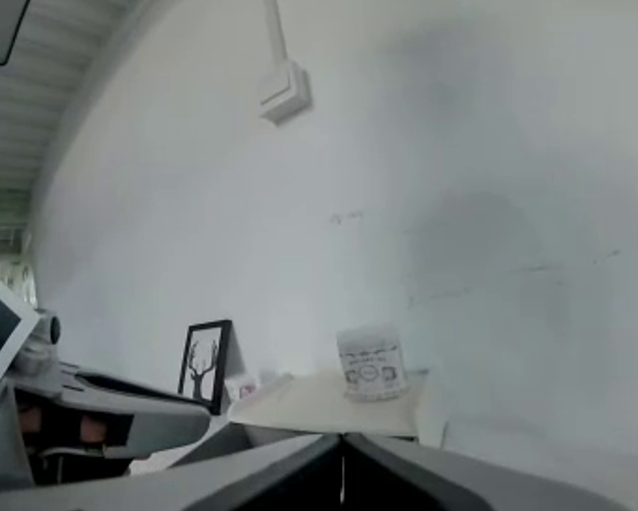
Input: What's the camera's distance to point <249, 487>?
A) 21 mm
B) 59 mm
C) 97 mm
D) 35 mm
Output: B
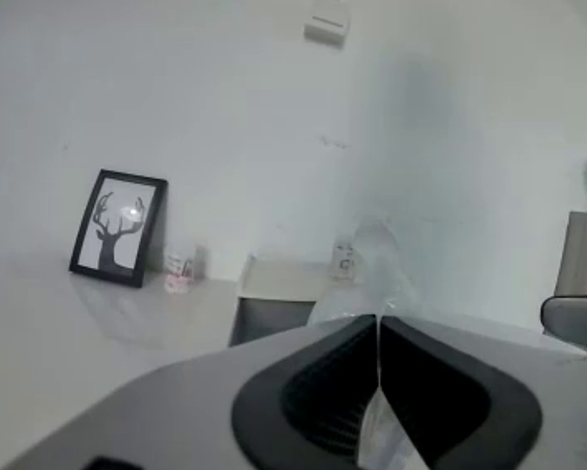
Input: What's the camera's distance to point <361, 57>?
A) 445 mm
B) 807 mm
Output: A
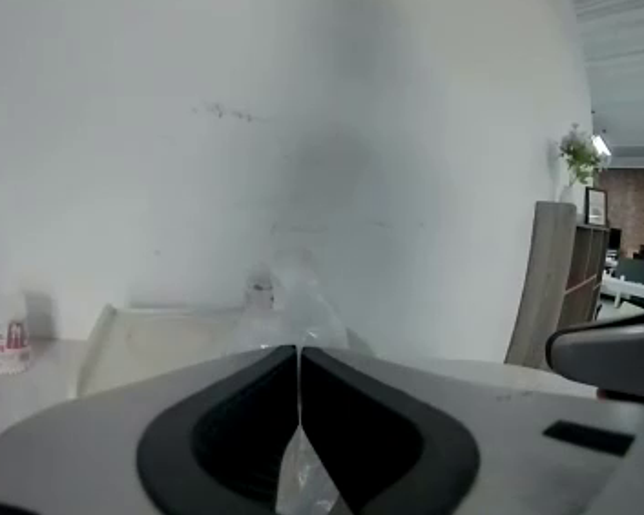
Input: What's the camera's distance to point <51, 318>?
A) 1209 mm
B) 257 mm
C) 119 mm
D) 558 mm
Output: B
